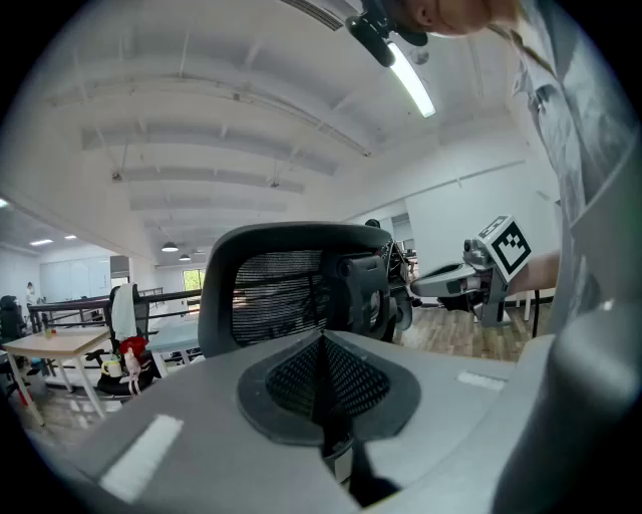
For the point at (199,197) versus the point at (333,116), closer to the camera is the point at (333,116).
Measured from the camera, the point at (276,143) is 2.71 m away.
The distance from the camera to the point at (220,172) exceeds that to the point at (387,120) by 1.06 m.
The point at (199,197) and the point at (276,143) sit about 2.84 m from each other.
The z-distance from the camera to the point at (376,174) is 3.16 m.
